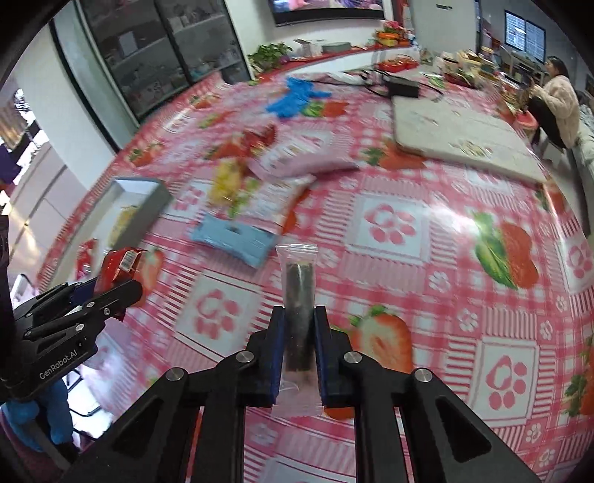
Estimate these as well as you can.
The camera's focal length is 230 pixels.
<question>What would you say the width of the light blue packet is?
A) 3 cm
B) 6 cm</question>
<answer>A</answer>
